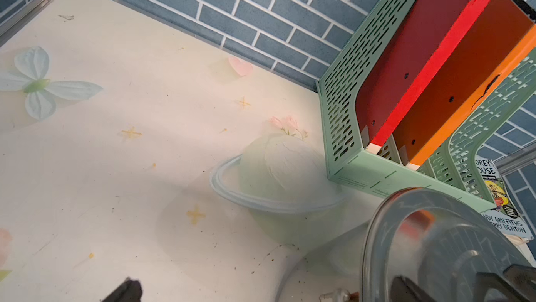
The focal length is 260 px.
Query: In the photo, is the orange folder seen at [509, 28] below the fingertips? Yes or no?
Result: no
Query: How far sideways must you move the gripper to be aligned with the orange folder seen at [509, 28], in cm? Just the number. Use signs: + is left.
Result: -27.8
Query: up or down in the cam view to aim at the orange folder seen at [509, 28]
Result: up
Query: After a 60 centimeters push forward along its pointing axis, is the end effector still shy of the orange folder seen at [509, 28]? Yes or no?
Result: no
